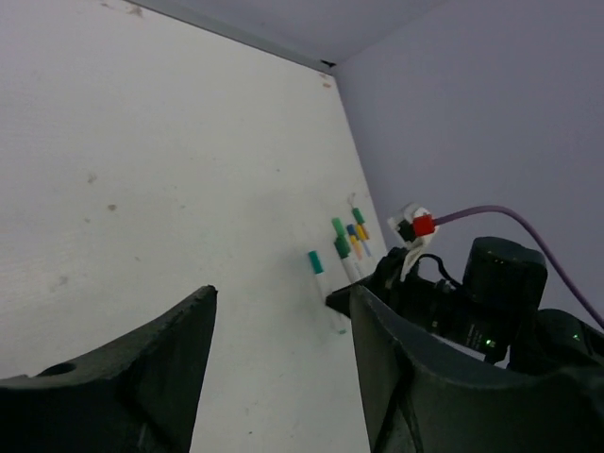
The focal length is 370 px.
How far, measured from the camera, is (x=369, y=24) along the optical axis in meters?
0.661

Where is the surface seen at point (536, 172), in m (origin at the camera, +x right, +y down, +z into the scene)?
(0.397, -0.099, 0.632)

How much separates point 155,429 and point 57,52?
33.3 cm

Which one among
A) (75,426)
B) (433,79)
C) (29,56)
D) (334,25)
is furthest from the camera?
(433,79)

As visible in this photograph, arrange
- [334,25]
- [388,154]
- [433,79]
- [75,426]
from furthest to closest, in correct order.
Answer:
1. [388,154]
2. [433,79]
3. [334,25]
4. [75,426]

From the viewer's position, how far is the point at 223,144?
43.1 cm

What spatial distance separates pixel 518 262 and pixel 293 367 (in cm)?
27.0

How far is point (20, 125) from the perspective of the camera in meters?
0.262

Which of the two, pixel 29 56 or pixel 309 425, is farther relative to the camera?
pixel 309 425

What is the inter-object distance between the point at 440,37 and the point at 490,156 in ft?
0.785

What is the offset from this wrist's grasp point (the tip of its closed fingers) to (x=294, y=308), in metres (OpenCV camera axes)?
(-0.008, 0.075, 0.318)

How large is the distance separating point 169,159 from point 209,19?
230 mm

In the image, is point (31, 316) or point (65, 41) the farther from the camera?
point (65, 41)

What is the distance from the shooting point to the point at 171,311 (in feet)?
0.365

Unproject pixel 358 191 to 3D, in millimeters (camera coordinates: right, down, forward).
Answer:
(96, -73, 707)

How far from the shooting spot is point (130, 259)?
0.306 metres

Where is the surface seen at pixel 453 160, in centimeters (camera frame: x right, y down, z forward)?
(27.8, -13.0, 69.9)

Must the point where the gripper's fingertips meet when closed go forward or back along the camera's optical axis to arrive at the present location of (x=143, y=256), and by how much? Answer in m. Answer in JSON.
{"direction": "forward", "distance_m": 0.168}

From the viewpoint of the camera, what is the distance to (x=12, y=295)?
236 millimetres

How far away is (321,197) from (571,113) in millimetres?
432

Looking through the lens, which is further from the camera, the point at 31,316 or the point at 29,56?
the point at 29,56

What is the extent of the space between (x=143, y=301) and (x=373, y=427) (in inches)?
10.10

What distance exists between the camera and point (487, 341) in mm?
368

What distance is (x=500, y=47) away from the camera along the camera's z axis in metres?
0.629

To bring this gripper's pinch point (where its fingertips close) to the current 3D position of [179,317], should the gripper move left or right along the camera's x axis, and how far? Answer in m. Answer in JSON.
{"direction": "left", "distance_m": 0.028}

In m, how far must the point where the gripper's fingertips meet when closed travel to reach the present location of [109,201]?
0.225

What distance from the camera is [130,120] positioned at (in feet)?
1.108
